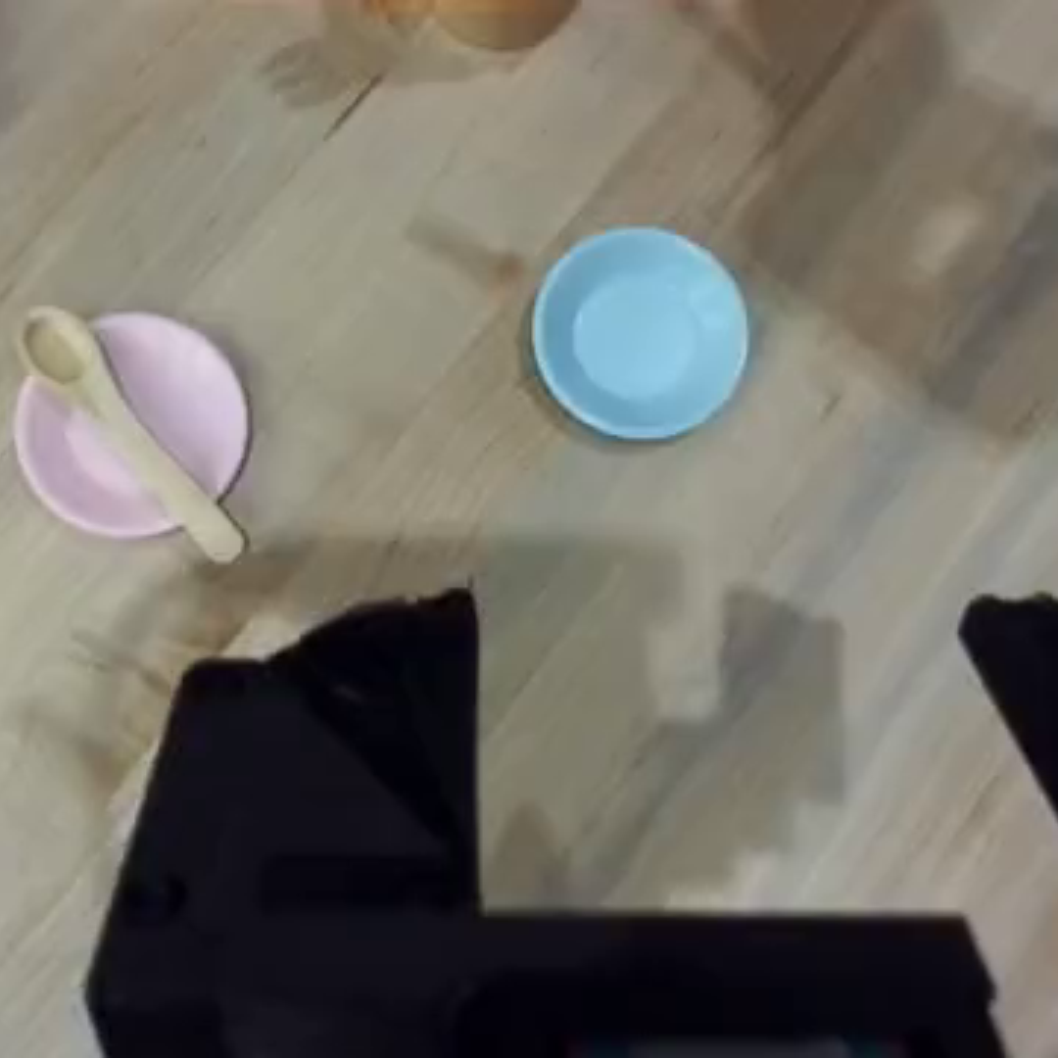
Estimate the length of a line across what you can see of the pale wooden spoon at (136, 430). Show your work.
Physical span ~ 10.9 cm
Opposite edges: (23, 317), (245, 539)
Span in the image = sqrt((245 - 23)**2 + (539 - 317)**2) = 314 px
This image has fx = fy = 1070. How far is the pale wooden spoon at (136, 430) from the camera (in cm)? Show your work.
Depth = focal length * physical span / span in the image = 1070 * 10.9 / 314 = 37.1 cm
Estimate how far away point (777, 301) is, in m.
0.41
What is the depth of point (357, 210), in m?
0.40
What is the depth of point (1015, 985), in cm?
38.2
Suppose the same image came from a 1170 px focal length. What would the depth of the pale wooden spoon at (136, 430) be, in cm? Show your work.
Depth = focal length * physical span / span in the image = 1170 * 10.9 / 314 = 40.6 cm
